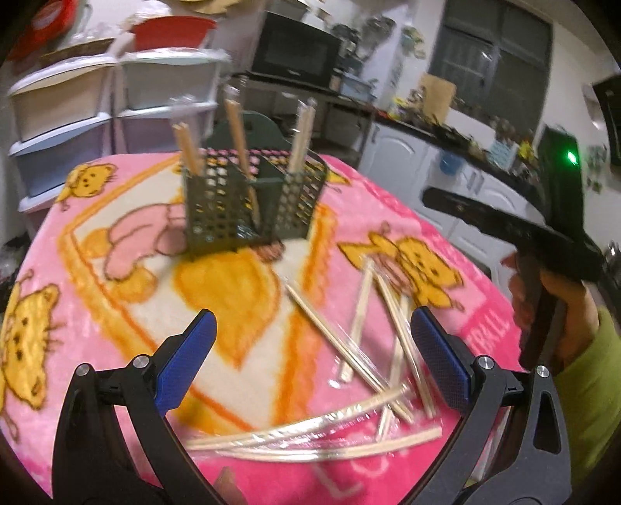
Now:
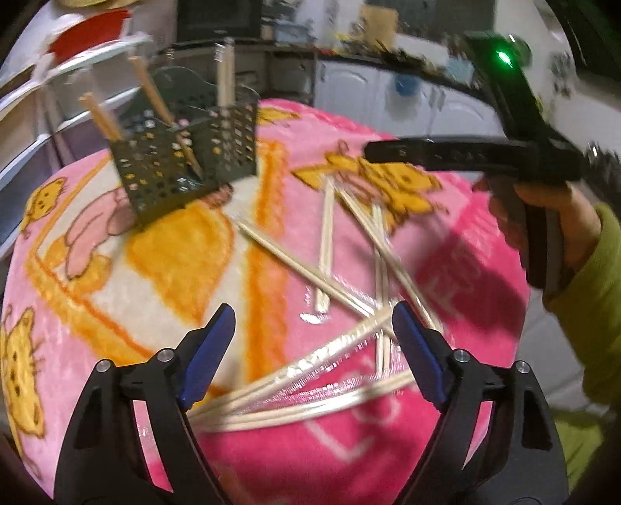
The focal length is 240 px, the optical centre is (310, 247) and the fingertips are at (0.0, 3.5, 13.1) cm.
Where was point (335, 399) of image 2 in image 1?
[341, 450]
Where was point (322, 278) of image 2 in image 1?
[350, 352]
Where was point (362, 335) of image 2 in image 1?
[373, 405]
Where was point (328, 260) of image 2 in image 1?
[357, 337]
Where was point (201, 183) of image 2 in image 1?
[257, 235]
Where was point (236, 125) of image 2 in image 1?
[303, 191]
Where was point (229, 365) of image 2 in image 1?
[259, 408]
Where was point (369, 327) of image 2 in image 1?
[380, 401]
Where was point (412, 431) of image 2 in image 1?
[392, 485]
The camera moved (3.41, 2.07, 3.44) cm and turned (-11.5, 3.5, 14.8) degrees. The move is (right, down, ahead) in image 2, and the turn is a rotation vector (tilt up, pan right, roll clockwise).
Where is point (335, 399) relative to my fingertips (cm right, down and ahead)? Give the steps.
Same point in image 1: (341, 450)
Lens distortion: too large to triangulate
Depth ≈ 12.6 cm
Right of the camera ≈ 1.6 cm
Down from the camera ≈ 9.3 cm
From the fingertips = (right, down, depth) - fingertips = (1.6, 9.3, 12.6) - (0.0, 3.5, 13.1) = (1.6, 5.8, -0.5) cm
Between the fingers? no
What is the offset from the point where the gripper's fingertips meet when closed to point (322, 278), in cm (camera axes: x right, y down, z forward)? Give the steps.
Same point in image 1: (350, 352)
Lens distortion: too large to triangulate
Depth ≈ 19.3 cm
Right of the camera = (x - centre x) * depth / focal length = (322 - 310) * 19.3 / 240 = 1.0 cm
Down from the camera = (y - centre y) * depth / focal length = (278 - 247) * 19.3 / 240 = 2.5 cm
From the fingertips = (right, down, depth) - fingertips = (1.0, 2.5, 19.3) - (0.0, 3.5, 13.1) = (1.0, -1.0, 6.2) cm
Between the fingers? no
